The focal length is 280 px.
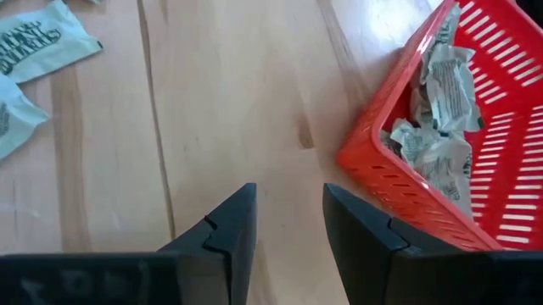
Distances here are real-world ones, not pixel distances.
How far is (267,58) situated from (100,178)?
0.372 ft

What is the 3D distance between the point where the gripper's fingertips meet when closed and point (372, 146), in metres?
0.039

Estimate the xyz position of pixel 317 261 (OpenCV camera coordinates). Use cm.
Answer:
(2.6, 5.9, 14.9)

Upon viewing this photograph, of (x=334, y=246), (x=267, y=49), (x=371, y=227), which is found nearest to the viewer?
(x=371, y=227)

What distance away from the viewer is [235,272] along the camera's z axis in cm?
6.8

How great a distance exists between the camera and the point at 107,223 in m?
0.123

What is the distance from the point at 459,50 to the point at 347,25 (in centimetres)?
7.4

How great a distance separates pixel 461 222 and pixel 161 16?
18.4cm

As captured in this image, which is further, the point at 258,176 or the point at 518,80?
the point at 518,80

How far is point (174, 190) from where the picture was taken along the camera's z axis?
0.136 meters

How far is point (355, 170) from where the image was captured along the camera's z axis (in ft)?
0.503

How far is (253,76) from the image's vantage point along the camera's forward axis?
0.543 feet

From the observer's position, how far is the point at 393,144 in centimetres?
16.4

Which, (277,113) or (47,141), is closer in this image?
(47,141)

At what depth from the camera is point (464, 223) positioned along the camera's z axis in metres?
0.117

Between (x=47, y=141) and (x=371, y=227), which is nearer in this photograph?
(x=371, y=227)

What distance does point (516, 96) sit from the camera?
20.0 cm

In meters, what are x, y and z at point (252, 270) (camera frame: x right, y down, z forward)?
(-0.009, 0.060, 0.138)

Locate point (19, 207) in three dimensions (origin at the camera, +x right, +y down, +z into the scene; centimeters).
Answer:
(-10.5, 2.4, 11.5)

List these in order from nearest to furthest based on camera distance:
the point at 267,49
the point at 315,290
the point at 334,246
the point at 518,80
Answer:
the point at 334,246
the point at 315,290
the point at 267,49
the point at 518,80

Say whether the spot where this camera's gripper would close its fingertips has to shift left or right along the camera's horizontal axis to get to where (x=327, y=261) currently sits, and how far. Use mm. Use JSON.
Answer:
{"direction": "right", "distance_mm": 21}

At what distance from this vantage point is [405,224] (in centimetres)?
7.2

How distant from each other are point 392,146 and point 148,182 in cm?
13.5

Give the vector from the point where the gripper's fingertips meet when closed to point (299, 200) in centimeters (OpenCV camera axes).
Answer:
(0.6, 0.9, 4.5)

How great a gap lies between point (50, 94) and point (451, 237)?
20.8 cm

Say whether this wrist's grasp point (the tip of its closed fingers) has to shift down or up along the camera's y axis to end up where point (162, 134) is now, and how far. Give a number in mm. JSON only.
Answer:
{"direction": "up", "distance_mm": 27}

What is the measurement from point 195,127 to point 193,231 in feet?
0.290
